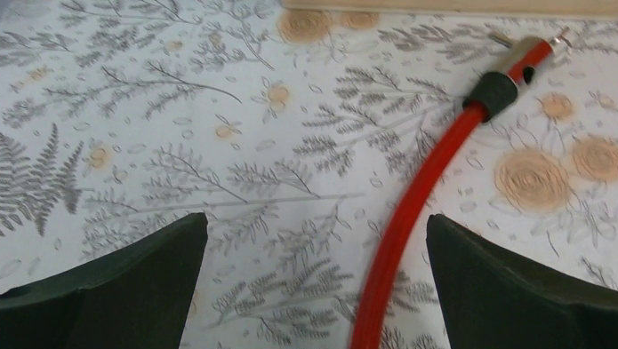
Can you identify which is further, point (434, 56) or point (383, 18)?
point (383, 18)

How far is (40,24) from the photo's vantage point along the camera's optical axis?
11.88 inches

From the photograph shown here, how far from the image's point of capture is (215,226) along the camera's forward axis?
205 mm

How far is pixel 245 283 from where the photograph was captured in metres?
0.189

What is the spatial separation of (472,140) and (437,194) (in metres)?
0.042

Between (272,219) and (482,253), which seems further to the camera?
(272,219)

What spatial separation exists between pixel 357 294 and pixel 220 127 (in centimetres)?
12.8

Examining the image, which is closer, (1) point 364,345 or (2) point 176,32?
(1) point 364,345

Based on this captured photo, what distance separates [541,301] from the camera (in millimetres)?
72

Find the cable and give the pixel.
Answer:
(406,224)

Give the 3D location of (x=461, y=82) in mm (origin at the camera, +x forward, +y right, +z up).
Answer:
(237, 96, 58)

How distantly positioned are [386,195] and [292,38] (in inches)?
5.33

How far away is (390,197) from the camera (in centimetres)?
20.4

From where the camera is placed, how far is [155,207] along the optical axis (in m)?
0.214

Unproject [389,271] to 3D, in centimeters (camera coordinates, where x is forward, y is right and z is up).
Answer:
(17.7, 3.8, -4.5)

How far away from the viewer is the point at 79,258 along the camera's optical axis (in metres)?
0.203

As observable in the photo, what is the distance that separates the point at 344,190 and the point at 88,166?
0.153m

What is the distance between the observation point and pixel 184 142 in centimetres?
23.4
